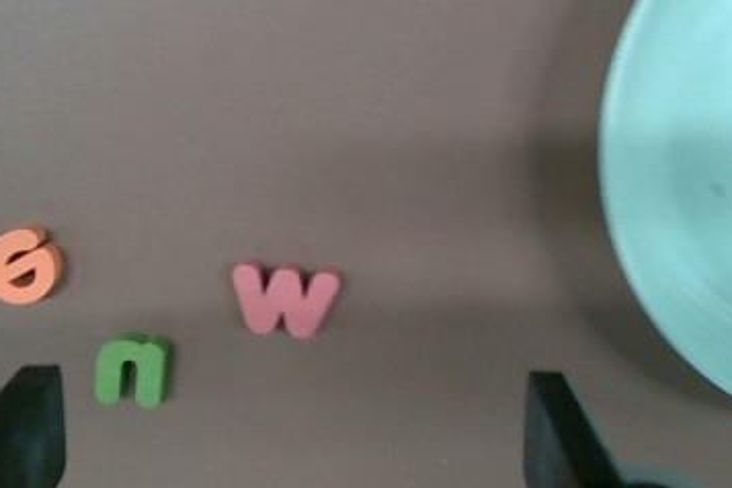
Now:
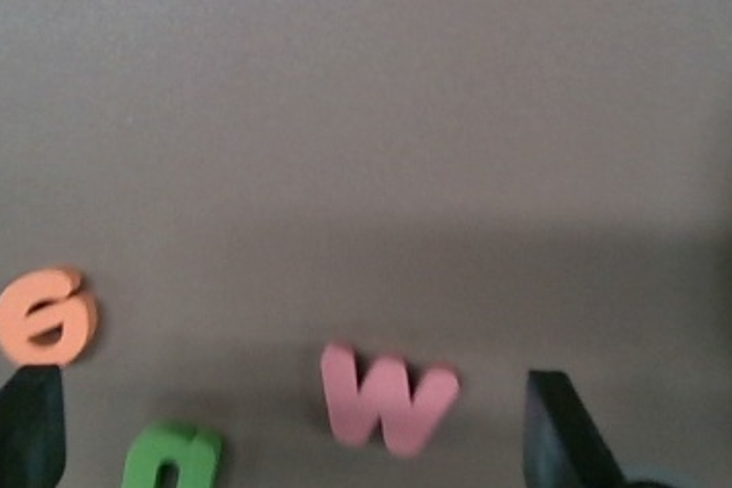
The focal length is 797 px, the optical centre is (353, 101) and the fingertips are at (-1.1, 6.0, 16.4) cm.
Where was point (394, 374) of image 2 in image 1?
[290, 280]
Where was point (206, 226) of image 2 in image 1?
[136, 183]
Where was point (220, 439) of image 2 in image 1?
[165, 340]
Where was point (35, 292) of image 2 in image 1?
[11, 246]
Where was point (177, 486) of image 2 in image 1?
[137, 378]
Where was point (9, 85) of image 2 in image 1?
out of view
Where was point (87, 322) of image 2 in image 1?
[54, 265]
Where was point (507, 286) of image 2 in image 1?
[369, 204]
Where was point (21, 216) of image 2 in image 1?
out of view
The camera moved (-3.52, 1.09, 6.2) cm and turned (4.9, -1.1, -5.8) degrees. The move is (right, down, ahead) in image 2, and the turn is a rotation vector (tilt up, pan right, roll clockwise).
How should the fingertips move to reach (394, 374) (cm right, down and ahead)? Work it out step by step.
Same point in image 1: (290, 280)
Lens distortion: small
With the camera's turn undone = (290, 280) rotated by (-4.9, 1.1, 5.8) degrees = (282, 346)
Disparity in x = 282 - 394 = -112 px
Pixels from centre = 282 - 353 = -71 px
Depth = (focal length * move right - pixels from centre * move ahead) / disparity = (797 * (-3.52) - (-71) * 6.2) / (-112) = (-2805.44 - (-440.2)) / (-112) = -2365.24 / (-112) = 21.1 cm
Right of the camera = (x - centre x) * depth / focal length = (394 - 353) * 21.1 / 797 = 1.1 cm
Down from the camera = (y - centre y) * depth / focal length = (374 - 101) * 21.1 / 797 = 7.2 cm
Offset = (right, down, depth) - fingertips = (1.1, 7.2, 21.1) - (-1.1, 6.0, 16.4) = (2.2, 1.2, 4.7) cm
Between the fingers? no
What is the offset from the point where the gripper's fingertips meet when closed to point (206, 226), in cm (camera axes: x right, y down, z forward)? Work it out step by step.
Same point in image 1: (136, 183)
Lens distortion: small
With the camera's turn undone = (136, 183) rotated by (-4.9, 1.1, 5.8) degrees = (139, 230)
Disparity in x = 139 - 206 = -67 px
Pixels from centre = 139 - 353 = -214 px
Depth = (focal length * move right - pixels from centre * move ahead) / disparity = (797 * (-3.52) - (-214) * 6.2) / (-67) = (-2805.44 - (-1326.8)) / (-67) = -1478.64 / (-67) = 22.1 cm
Right of the camera = (x - centre x) * depth / focal length = (206 - 353) * 22.1 / 797 = -4.1 cm
Down from the camera = (y - centre y) * depth / focal length = (226 - 101) * 22.1 / 797 = 3.5 cm
Offset = (right, down, depth) - fingertips = (-4.1, 3.5, 22.1) - (-1.1, 6.0, 16.4) = (-3.0, -2.5, 5.7) cm
Between the fingers? no
